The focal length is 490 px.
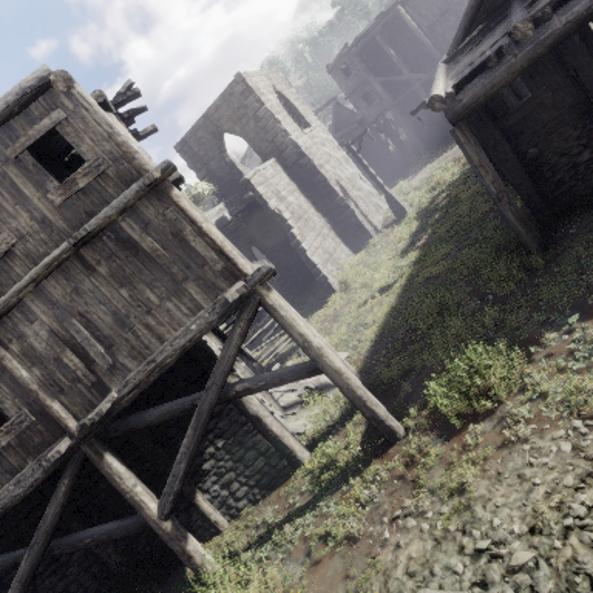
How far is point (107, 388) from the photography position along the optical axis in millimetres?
9676

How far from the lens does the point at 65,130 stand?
9.33 m

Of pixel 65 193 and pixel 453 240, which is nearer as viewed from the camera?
pixel 65 193

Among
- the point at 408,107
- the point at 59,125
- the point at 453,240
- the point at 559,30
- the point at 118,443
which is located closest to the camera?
the point at 59,125

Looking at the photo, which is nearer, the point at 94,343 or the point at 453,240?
the point at 94,343

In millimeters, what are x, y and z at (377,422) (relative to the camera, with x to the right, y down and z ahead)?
(1647, 2590, 10395)

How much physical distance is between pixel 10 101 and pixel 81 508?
930 centimetres

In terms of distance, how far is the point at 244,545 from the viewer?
11.1 meters

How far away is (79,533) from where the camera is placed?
9.89 meters

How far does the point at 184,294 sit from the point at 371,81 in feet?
113

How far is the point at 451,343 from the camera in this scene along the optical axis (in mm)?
11778

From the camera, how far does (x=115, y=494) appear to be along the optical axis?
1190 cm

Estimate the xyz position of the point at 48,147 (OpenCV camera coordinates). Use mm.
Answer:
(-5849, -3516, 11233)

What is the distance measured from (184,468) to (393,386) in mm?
5545

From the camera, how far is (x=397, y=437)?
10.4 meters

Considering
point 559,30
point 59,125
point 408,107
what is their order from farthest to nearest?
1. point 408,107
2. point 559,30
3. point 59,125

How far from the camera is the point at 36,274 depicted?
9.30 m

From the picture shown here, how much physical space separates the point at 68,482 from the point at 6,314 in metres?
3.52

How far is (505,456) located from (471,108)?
793 cm

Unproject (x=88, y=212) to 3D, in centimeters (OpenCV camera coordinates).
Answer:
(-414, -168, 954)

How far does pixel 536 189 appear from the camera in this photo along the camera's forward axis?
550 inches

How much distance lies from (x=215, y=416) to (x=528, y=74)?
1167 centimetres

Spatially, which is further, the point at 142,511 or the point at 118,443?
the point at 118,443
